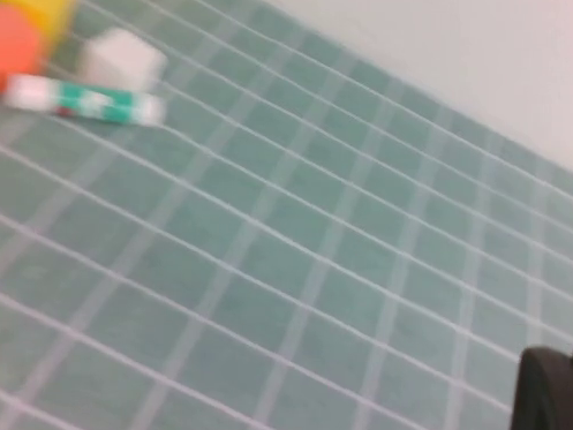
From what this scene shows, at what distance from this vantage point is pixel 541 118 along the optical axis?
60.2 cm

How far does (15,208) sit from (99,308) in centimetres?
7.0

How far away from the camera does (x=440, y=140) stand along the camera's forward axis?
0.564m

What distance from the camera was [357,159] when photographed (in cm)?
50.2

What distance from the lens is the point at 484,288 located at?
0.461 m

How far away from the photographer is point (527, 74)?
582mm

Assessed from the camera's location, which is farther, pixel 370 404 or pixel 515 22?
pixel 515 22

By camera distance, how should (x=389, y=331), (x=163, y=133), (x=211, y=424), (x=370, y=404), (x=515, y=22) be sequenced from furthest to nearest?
(x=515, y=22), (x=163, y=133), (x=389, y=331), (x=370, y=404), (x=211, y=424)

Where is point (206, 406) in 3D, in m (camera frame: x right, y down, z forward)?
(-0.037, 0.088, 0.322)

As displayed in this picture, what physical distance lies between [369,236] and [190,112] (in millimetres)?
144

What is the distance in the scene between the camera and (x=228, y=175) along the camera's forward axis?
0.435 m

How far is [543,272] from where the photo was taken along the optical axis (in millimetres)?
499

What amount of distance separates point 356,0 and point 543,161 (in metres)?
0.212

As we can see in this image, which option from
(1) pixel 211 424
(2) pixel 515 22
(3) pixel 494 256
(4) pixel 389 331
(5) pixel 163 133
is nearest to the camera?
(1) pixel 211 424

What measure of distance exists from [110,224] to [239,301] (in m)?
0.080

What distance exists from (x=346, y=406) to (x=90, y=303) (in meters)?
0.136

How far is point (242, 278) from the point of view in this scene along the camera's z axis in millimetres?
383

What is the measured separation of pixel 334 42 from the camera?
0.601m

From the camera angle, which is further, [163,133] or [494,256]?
[494,256]

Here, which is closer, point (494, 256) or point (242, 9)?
point (494, 256)

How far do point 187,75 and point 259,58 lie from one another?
0.075 metres

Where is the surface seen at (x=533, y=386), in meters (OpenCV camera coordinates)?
(0.037, 0.026, 0.105)

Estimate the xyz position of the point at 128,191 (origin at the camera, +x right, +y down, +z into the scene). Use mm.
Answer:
(-89, -13, 392)
